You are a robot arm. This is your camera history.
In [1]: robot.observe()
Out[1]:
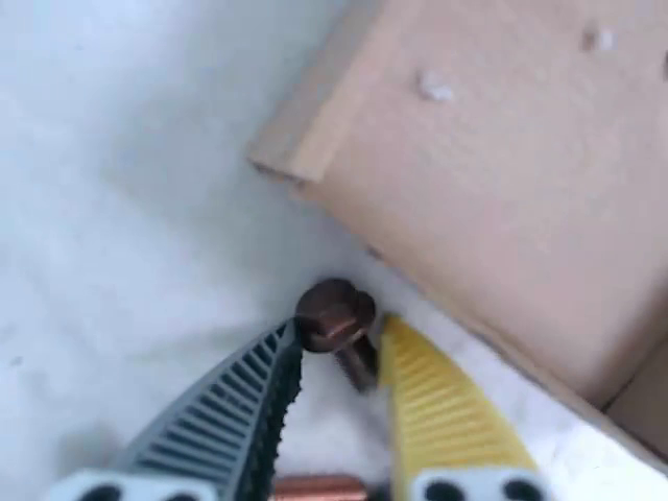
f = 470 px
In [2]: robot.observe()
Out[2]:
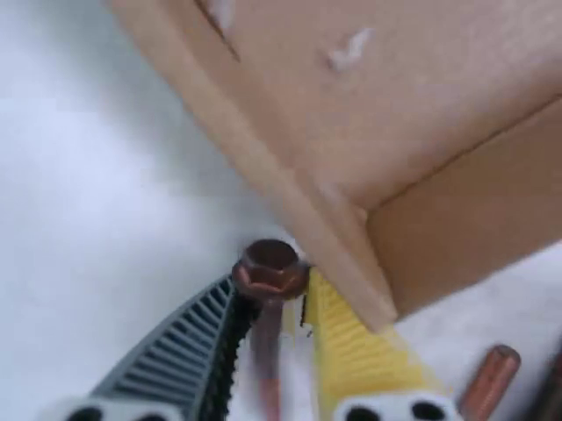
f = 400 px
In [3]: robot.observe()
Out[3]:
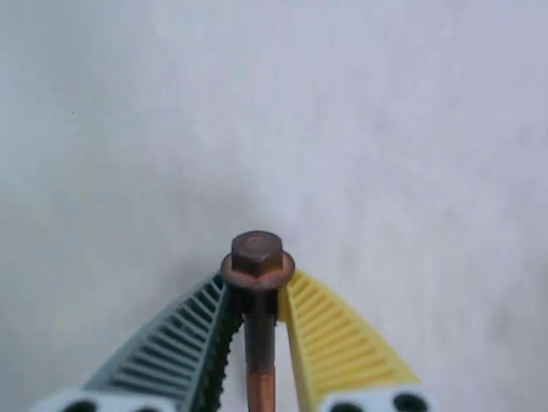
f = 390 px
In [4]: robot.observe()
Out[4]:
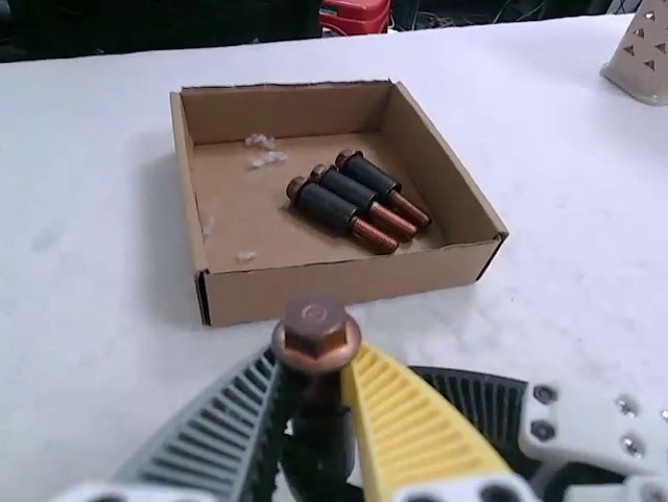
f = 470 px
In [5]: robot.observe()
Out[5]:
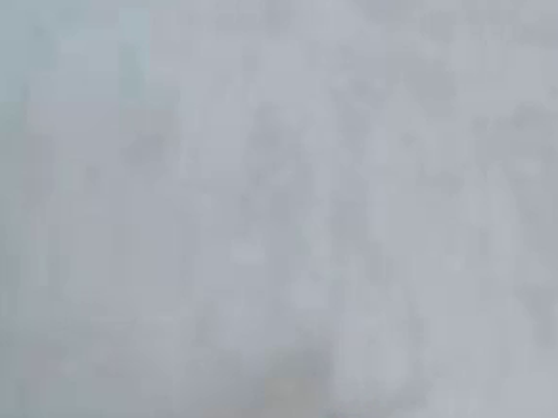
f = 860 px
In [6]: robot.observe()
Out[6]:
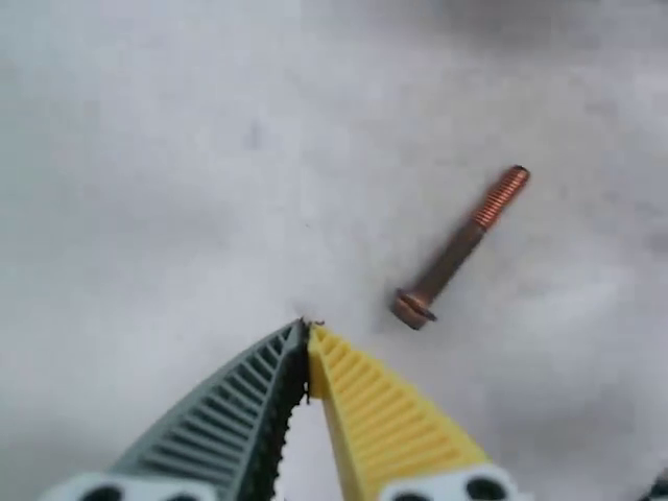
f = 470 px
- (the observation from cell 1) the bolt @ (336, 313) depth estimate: 4.4 inches
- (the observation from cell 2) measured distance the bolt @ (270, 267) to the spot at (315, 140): 1.5 inches
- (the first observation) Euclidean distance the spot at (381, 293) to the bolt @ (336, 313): 0.9 inches
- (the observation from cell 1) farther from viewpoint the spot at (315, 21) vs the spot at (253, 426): The spot at (315, 21)
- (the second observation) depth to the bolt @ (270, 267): 4.3 inches
